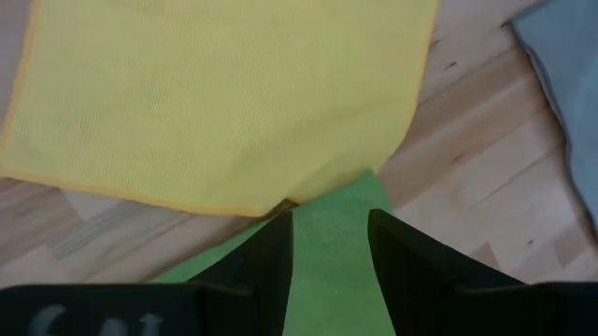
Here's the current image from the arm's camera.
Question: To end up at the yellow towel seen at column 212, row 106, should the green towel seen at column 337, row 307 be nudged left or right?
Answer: left

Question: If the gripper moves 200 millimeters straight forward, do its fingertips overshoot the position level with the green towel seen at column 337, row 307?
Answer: yes

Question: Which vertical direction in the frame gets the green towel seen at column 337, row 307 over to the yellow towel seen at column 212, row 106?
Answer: up

